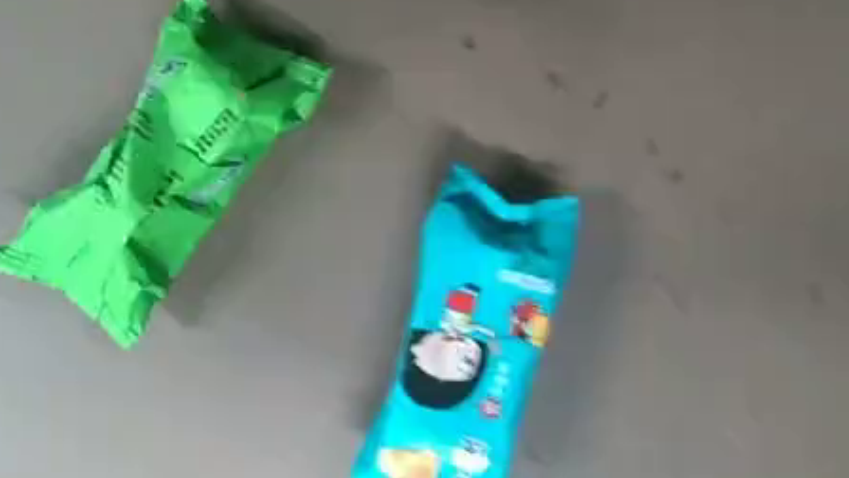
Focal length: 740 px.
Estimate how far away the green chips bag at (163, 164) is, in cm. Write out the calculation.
Actual span ≈ 11.3 cm
Edge pixels: (66, 294), (260, 37)
Span in the image = √((260 − 66)² + (294 − 37)²) = 322 px
Depth = focal length × actual span / span in the image = 740 × 11.3 / 322 = 26.0 cm
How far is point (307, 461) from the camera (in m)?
0.29
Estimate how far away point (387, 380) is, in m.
0.29
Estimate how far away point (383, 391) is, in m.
0.29
